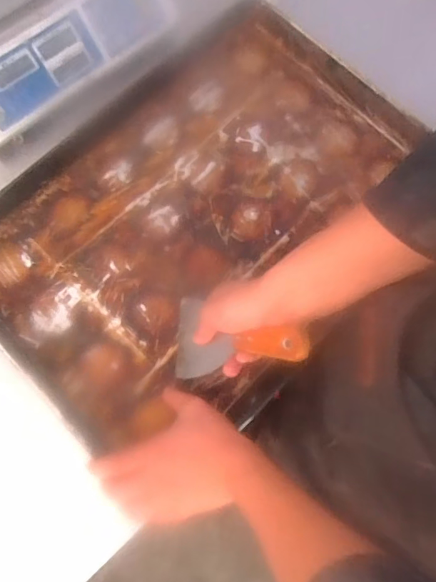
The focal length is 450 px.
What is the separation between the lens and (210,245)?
607 millimetres

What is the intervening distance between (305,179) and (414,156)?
0.289 meters

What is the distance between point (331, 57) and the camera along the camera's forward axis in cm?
67.5

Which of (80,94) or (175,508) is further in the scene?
(80,94)

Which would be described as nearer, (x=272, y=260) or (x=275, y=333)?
(x=275, y=333)

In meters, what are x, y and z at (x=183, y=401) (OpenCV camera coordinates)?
(-0.043, 0.122, 0.515)

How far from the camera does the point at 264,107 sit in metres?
0.672

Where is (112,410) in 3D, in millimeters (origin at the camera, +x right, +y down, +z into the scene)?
(-130, 141, 541)

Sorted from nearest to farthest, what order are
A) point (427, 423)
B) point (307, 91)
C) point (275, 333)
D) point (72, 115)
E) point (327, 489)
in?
point (427, 423) → point (275, 333) → point (327, 489) → point (72, 115) → point (307, 91)

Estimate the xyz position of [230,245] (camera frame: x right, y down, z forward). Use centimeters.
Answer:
(1.2, -6.4, 61.4)

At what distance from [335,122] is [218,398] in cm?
42.5

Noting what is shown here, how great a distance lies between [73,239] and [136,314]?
133 mm

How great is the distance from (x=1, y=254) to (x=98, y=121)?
23.2cm

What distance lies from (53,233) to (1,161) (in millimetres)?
139

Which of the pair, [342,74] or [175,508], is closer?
[175,508]

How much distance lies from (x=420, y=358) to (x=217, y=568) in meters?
1.168

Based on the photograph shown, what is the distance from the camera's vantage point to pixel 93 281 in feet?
1.888

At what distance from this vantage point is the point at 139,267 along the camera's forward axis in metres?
0.590

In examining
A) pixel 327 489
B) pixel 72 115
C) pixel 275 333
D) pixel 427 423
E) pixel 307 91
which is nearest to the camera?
pixel 427 423

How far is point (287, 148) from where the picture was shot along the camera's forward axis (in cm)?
65.7

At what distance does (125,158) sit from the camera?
0.623 metres

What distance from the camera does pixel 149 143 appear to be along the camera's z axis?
63.6cm

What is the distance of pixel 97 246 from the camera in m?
0.585
